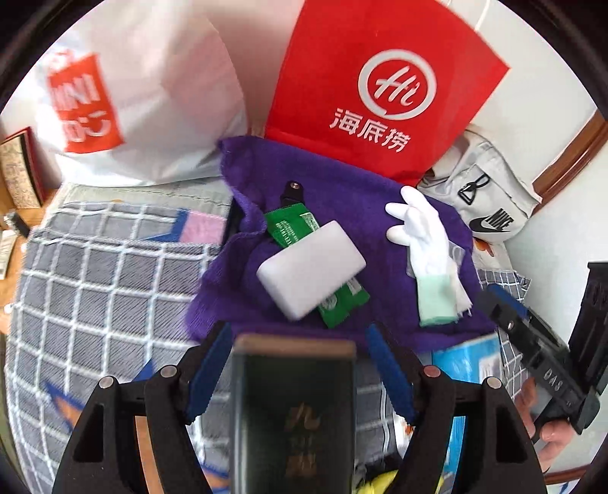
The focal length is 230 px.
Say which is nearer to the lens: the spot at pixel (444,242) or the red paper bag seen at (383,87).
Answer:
red paper bag seen at (383,87)
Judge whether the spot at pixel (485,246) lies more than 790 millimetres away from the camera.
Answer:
No
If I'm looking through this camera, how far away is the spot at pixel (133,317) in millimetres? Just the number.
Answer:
156
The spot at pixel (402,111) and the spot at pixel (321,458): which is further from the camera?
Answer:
spot at pixel (402,111)
